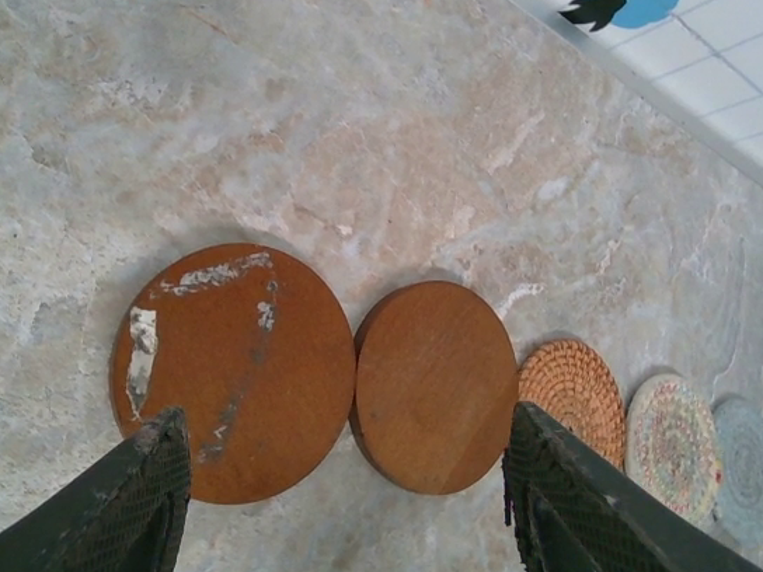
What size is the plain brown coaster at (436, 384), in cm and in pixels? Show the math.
True size ≈ 10.7 cm
Edge pixels: (427, 493), (442, 282)
Size in pixels = √((442 − 427)² + (493 − 282)²) = 212 px
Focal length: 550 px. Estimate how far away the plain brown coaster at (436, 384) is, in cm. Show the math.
Depth = focal length × true size / size in pixels = 550 × 10.7 / 212 = 27.8 cm
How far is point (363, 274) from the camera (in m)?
0.288
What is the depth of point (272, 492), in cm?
23.3
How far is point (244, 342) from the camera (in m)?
0.237
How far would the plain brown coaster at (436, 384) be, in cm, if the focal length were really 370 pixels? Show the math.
Depth = focal length × true size / size in pixels = 370 × 10.7 / 212 = 18.7 cm
